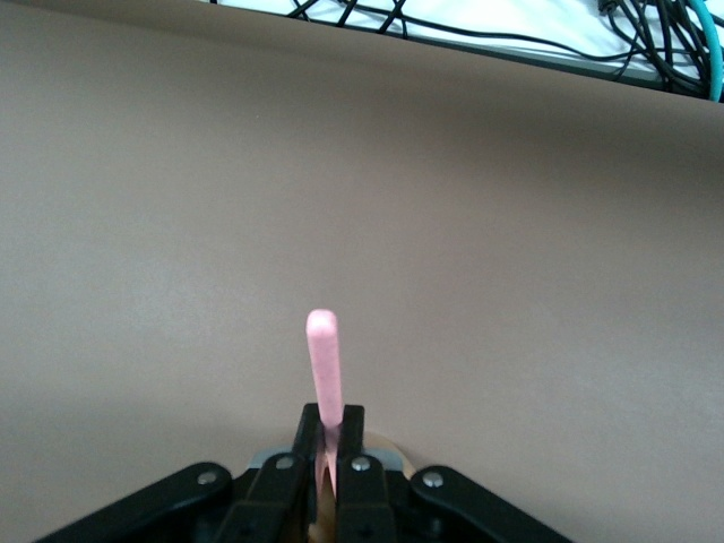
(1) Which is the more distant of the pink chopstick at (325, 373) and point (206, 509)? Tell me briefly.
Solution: The pink chopstick at (325, 373) is further away.
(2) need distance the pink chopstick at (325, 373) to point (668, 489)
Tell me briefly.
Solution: About 291 millimetres, straight-line.
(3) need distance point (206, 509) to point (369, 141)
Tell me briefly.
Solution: I get 308 millimetres.
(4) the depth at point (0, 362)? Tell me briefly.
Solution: 316 millimetres, roughly.
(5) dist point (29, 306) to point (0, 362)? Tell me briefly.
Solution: 44 millimetres or so.
